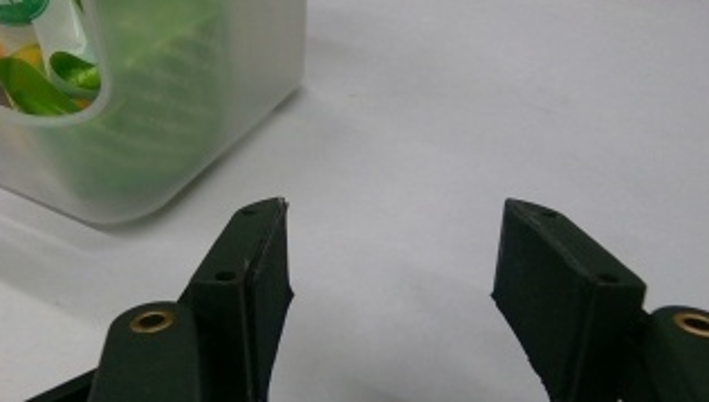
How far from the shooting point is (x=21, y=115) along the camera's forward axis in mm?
135

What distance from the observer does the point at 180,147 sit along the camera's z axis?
0.17m

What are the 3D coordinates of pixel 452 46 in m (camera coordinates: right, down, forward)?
(0.056, -0.089, 0.283)

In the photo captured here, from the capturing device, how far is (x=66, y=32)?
0.14 m

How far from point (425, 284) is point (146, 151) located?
0.10m

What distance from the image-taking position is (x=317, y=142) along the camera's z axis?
213mm

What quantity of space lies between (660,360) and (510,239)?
0.04 meters

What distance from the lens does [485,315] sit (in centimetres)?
14.7

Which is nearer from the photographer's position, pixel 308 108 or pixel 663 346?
pixel 663 346

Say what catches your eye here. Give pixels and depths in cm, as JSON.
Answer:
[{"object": "tub", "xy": [203, 61], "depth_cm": 16.4}]

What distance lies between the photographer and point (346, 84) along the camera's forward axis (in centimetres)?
25.1

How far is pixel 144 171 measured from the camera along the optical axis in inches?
6.23

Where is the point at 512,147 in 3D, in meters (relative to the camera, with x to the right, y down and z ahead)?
(0.068, -0.023, 0.211)

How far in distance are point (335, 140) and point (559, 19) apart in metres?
0.19

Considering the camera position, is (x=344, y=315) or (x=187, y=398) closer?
(x=187, y=398)

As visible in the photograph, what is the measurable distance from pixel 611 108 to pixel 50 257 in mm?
245

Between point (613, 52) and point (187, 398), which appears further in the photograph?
point (613, 52)

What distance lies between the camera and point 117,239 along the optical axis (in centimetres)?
17.0
